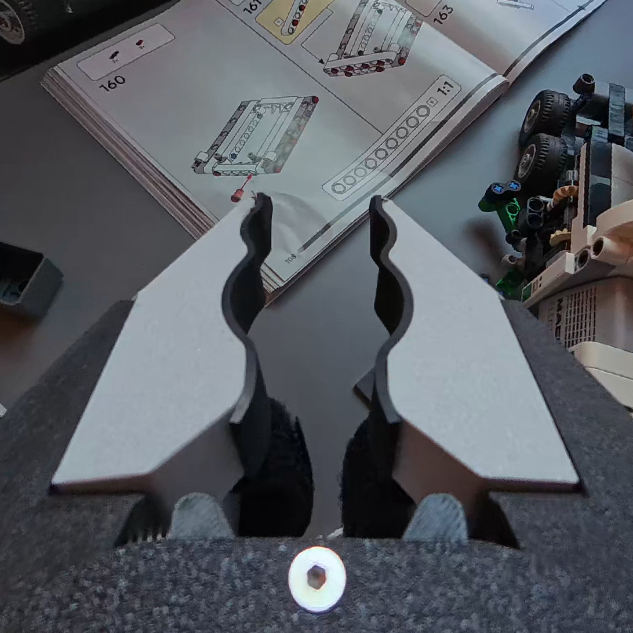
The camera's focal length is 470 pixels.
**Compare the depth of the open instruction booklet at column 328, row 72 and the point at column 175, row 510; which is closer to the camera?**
the point at column 175, row 510

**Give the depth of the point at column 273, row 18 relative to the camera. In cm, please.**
25.0 cm

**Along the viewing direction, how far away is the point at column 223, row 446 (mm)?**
72 mm

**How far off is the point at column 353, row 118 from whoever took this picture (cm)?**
23.8 cm

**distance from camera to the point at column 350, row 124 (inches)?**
9.4 in

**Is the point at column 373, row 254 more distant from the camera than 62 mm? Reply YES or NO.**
YES

